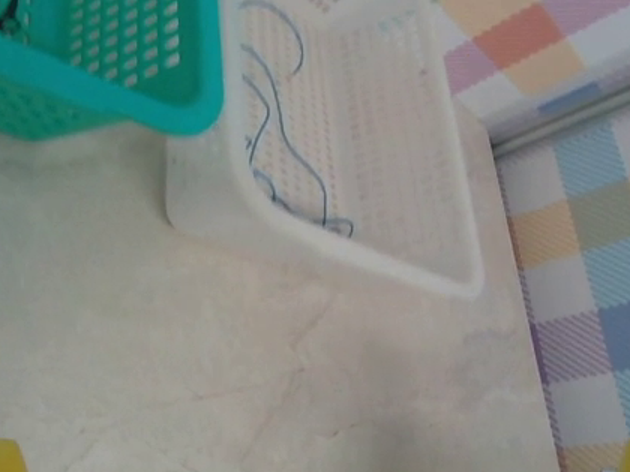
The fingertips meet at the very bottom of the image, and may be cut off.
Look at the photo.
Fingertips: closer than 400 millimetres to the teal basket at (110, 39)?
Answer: Yes.
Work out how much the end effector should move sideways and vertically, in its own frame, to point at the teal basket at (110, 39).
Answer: 111 millimetres to the left and 35 millimetres up.
